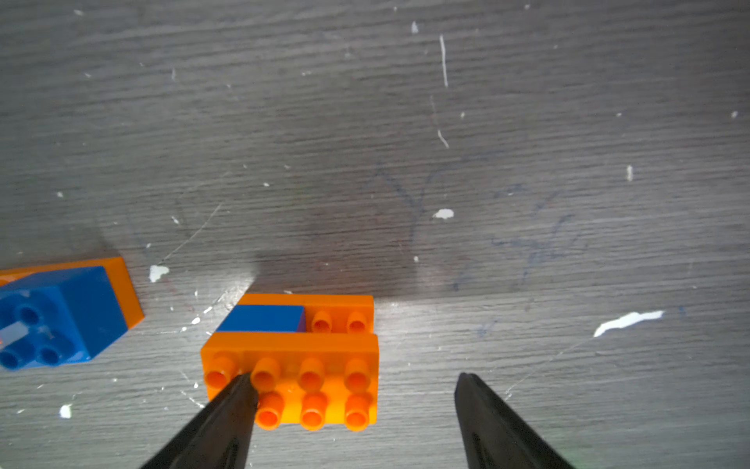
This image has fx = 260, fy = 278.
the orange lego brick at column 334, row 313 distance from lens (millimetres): 110
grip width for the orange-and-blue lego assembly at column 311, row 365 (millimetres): 60
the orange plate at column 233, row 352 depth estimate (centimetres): 8.6
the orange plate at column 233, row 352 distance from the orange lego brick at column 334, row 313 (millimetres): 39
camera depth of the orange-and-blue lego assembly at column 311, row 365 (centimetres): 8.5
